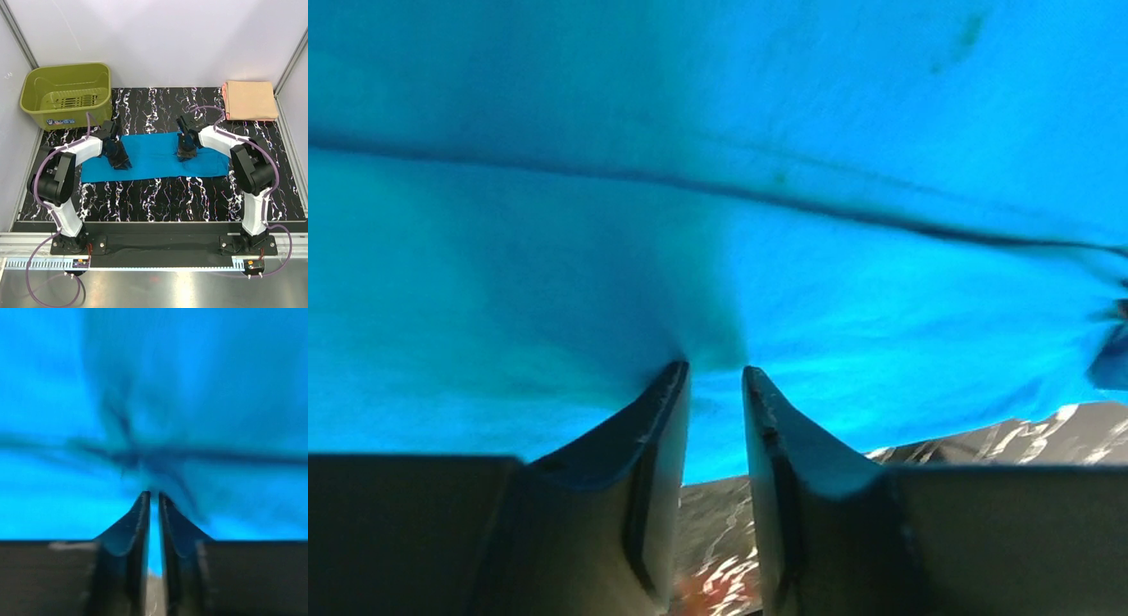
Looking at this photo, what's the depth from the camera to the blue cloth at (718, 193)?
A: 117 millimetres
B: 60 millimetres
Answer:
A
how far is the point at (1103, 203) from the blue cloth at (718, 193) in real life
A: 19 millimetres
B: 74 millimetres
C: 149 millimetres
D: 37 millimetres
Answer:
C
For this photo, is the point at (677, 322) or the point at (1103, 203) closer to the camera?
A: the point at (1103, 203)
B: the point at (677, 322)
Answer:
B
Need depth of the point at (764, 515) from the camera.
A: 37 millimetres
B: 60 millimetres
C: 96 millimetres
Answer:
C
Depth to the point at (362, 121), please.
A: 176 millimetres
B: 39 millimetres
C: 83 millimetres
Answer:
C
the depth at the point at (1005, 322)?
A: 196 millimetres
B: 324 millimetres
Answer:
A
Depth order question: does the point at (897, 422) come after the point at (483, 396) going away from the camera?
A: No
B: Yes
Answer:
B
